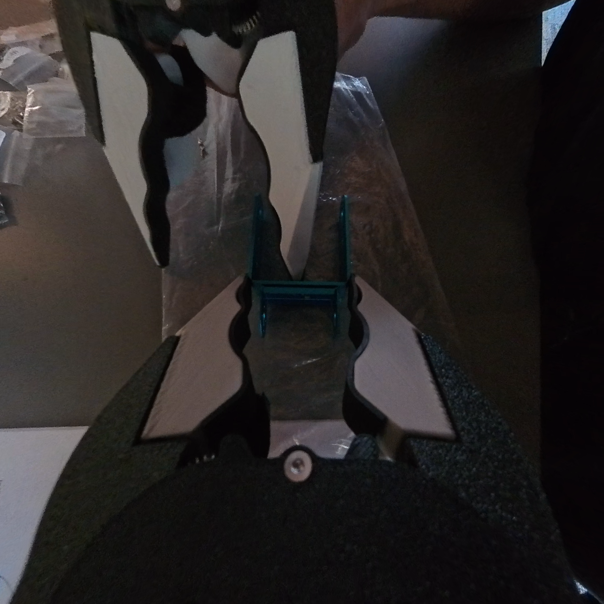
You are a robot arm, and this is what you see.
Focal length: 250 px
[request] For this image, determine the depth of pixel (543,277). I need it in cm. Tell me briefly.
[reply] Pixel (543,277) sits 16.2 cm from the camera.
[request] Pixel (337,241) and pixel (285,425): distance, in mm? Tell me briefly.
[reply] Measured point to point, pixel (337,241) and pixel (285,425) are 118 mm apart.
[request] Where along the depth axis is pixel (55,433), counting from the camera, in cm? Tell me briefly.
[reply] Pixel (55,433) is at a depth of 13.9 cm.
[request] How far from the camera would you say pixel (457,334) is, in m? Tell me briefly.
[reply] Measured from the camera, pixel (457,334) is 0.154 m away.
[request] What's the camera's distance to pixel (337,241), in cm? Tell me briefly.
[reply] Pixel (337,241) sits 17.1 cm from the camera.
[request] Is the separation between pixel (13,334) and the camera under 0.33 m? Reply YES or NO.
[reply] YES.
